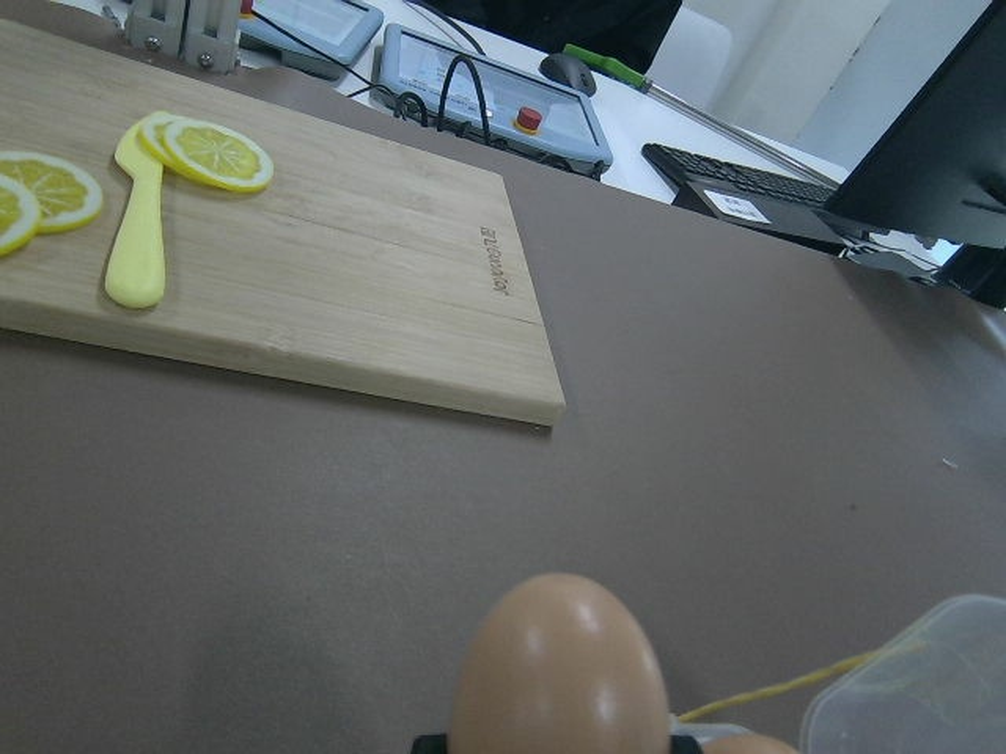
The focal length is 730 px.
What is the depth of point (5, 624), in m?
0.216
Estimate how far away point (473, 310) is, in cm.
39.9
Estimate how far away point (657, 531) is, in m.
0.356
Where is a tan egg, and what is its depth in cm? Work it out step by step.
Pixel: (560, 671)
Edges: (464, 663), (657, 663)
Size in the image = 657 − 464 = 193 px
Physical size ≈ 3.8 cm
Distance from the camera = focal length × physical size / size in the image = 730 × 3.8 / 193 = 14.4 cm
